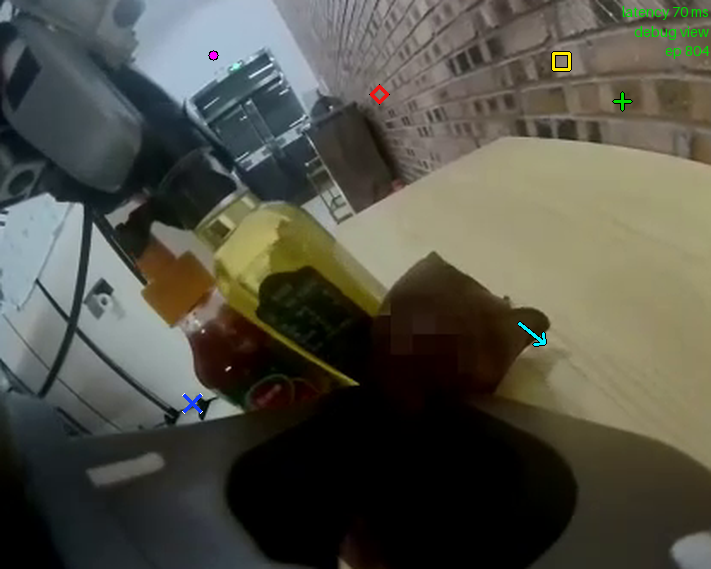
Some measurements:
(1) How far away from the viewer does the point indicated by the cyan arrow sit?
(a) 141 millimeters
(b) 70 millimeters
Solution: (a) 141 millimeters
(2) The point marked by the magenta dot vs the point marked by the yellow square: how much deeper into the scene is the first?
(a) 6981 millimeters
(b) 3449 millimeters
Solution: (b) 3449 millimeters
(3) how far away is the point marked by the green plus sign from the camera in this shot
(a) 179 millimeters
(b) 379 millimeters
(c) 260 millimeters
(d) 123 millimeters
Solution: (a) 179 millimeters
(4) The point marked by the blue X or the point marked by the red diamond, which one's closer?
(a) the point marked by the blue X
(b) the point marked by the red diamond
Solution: (b) the point marked by the red diamond
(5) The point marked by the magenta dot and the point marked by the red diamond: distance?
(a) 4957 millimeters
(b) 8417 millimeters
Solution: (a) 4957 millimeters
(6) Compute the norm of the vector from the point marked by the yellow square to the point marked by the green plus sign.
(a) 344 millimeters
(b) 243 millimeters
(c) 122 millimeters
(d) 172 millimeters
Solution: (c) 122 millimeters
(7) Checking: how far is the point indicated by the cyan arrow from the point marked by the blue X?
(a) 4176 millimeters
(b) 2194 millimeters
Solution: (b) 2194 millimeters
